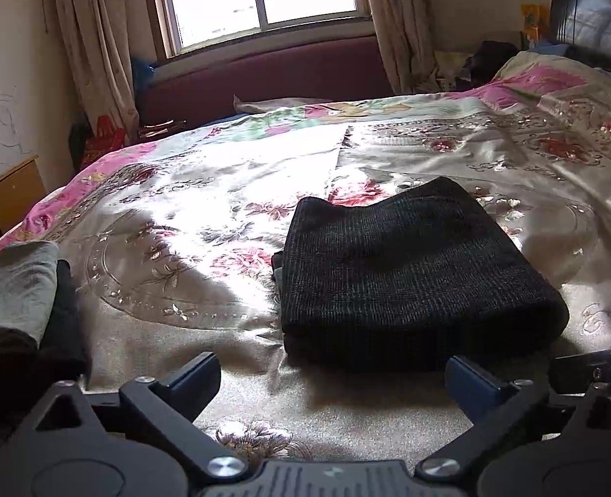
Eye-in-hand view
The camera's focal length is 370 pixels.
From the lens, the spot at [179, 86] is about 214 centimeters away.
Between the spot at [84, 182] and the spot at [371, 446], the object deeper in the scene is the spot at [84, 182].
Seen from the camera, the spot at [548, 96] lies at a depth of 76 centimeters.
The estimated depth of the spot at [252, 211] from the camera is 54 centimeters.
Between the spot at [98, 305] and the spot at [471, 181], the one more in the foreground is the spot at [98, 305].
